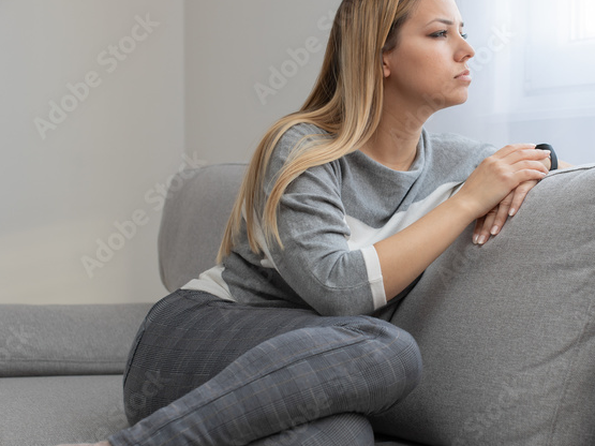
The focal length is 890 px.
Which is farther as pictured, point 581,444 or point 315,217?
point 315,217

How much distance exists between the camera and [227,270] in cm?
155

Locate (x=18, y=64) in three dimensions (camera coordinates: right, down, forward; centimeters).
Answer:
(-86, -49, 287)

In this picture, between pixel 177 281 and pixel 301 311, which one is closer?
pixel 301 311

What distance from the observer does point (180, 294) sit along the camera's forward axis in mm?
1551

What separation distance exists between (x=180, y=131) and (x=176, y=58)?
0.25m

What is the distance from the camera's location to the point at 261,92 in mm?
2801

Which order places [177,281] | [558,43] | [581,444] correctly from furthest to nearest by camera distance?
[177,281], [558,43], [581,444]

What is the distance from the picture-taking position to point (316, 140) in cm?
145

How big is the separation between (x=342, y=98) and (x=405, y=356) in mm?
552

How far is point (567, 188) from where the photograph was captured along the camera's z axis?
1243 millimetres

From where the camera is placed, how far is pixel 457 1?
195cm

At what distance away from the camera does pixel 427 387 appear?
4.23 ft

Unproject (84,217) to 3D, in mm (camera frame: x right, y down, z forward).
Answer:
(-692, -17, 2992)

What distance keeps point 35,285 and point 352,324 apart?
1.94 metres

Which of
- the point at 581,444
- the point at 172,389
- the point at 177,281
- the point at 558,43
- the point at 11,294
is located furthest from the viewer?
the point at 11,294

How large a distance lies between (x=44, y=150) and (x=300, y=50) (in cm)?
90

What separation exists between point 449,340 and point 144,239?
201cm

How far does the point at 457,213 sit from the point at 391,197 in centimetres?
22

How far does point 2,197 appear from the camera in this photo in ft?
9.33

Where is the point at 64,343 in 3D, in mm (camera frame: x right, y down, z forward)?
(-492, 257, 1941)

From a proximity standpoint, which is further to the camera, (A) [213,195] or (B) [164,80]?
(B) [164,80]

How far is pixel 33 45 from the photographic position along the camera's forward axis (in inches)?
114
